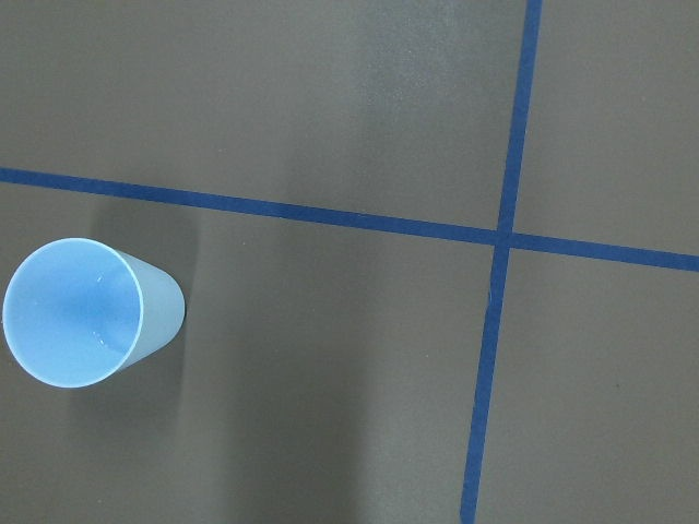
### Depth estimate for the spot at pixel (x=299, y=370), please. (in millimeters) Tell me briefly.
About 336 mm.

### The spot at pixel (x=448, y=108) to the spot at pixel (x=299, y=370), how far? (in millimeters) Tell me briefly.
Looks like 201 mm.

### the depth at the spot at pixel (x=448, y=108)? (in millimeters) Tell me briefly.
Depth: 336 mm.

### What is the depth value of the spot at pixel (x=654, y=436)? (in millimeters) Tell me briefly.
321 mm from the camera.

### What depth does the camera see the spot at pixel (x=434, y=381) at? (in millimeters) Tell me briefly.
The camera is 331 mm from the spot at pixel (x=434, y=381).

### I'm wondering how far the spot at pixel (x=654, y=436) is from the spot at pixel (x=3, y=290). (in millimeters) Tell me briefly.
Straight line: 447 mm.

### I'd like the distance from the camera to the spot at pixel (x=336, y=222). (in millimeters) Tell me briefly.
The camera is 338 mm from the spot at pixel (x=336, y=222).

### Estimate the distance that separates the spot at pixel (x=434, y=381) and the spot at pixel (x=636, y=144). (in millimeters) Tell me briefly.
Roughly 204 mm.

